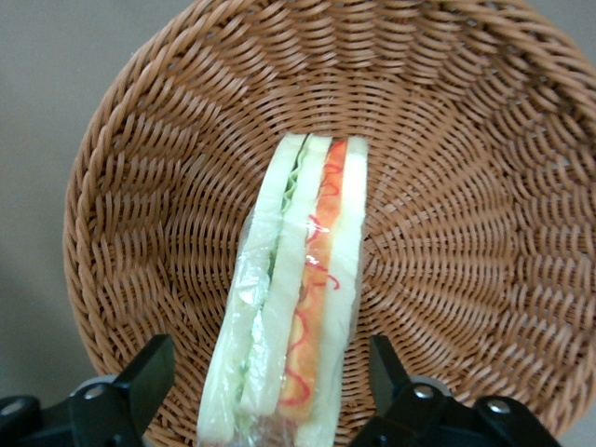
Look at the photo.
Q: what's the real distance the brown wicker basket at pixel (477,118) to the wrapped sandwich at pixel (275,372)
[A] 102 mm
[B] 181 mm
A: [B] 181 mm
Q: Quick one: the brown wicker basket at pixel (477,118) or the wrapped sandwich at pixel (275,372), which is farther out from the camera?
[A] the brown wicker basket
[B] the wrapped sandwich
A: [A] the brown wicker basket
